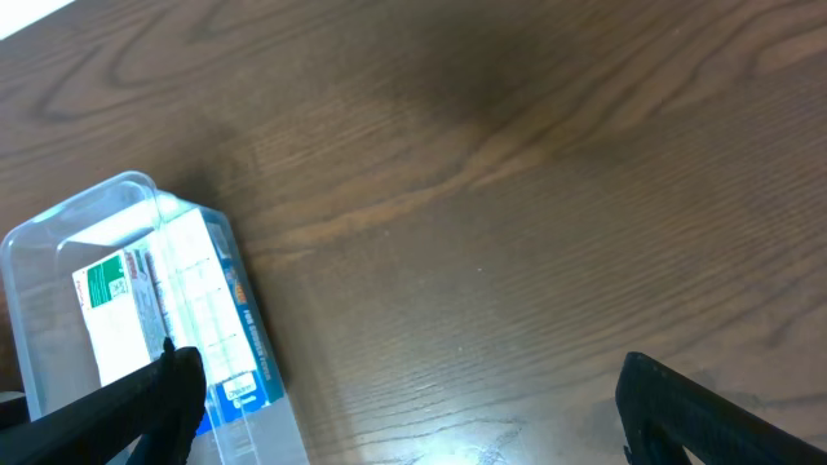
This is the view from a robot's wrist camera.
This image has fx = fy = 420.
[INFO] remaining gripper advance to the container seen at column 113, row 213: 8.2 inches
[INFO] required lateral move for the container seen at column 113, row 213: Left
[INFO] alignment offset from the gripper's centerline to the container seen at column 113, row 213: 8.6 inches left and 1.7 inches down
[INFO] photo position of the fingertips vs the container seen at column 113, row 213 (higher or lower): Lower
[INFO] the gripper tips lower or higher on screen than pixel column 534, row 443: Higher
